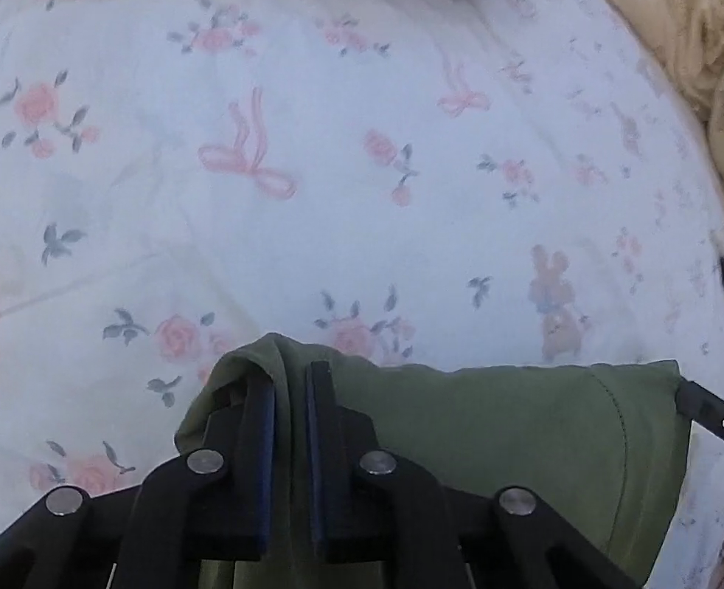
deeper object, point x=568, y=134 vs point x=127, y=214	Point x=568, y=134
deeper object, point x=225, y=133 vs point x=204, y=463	Point x=225, y=133
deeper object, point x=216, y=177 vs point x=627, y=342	Point x=627, y=342
